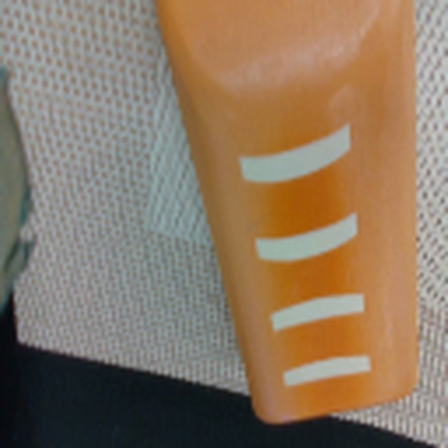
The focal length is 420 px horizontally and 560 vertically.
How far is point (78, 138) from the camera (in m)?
0.112
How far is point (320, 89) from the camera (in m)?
0.080
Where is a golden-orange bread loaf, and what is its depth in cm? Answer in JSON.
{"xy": [299, 211], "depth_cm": 9.1}
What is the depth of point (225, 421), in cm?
15.0
